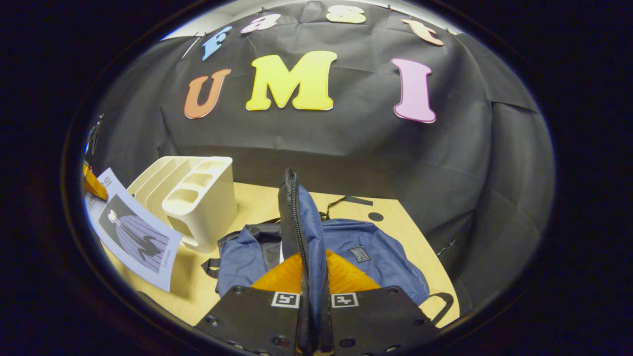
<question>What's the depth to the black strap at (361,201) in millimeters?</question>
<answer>612</answer>
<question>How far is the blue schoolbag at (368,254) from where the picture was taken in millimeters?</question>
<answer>311</answer>
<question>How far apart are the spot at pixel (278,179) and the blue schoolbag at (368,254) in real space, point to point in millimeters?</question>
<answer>474</answer>
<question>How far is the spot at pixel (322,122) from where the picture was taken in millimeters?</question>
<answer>518</answer>
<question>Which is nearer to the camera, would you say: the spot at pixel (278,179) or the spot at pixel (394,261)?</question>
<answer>spot at pixel (394,261)</answer>
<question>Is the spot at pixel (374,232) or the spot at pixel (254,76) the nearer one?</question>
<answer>spot at pixel (374,232)</answer>
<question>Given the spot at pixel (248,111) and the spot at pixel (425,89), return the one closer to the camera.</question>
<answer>spot at pixel (425,89)</answer>
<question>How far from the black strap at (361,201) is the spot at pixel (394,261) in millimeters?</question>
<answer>359</answer>
